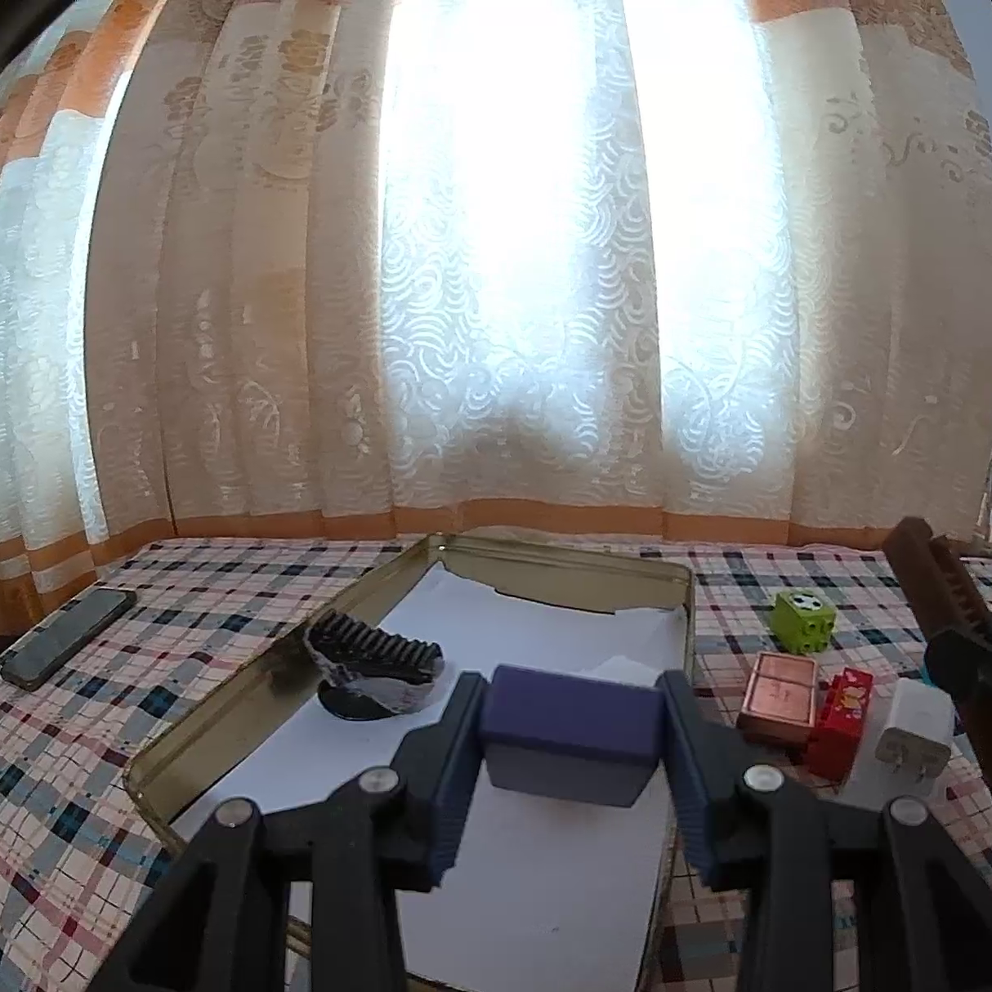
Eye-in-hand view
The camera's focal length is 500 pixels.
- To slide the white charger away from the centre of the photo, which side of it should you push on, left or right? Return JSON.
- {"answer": "left"}
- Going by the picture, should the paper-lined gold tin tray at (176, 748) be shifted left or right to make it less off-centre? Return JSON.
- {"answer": "right"}
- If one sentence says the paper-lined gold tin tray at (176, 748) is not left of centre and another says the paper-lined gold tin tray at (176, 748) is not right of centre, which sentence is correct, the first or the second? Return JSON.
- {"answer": "the second"}
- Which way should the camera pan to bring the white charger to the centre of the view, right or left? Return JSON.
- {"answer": "right"}
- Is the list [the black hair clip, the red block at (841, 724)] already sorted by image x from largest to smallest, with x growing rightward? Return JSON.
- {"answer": "no"}
